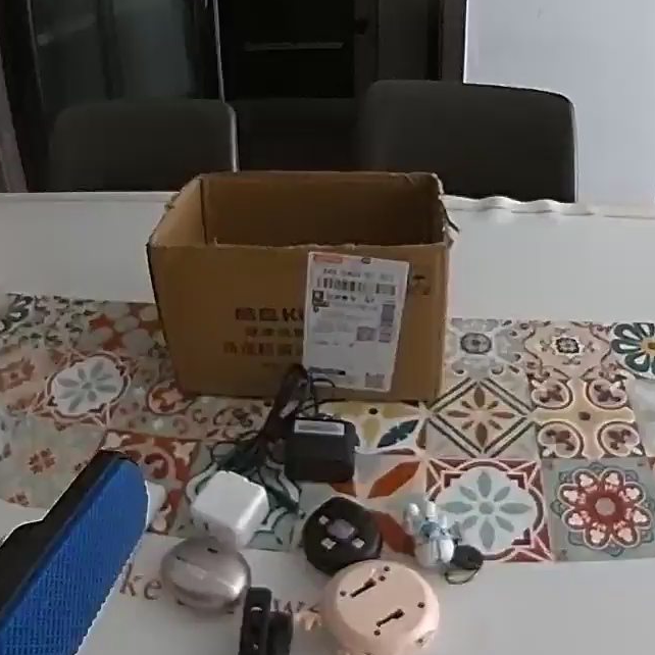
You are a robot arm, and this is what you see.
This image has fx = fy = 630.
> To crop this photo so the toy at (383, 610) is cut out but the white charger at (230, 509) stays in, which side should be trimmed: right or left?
Right
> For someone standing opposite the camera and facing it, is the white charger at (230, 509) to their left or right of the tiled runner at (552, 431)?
Right
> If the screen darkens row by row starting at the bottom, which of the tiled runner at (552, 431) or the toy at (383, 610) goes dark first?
The toy
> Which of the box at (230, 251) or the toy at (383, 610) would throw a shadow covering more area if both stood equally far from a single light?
The box
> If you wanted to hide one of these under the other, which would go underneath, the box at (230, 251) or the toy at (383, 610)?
The toy
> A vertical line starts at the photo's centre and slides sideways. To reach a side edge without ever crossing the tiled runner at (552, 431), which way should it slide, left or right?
Left
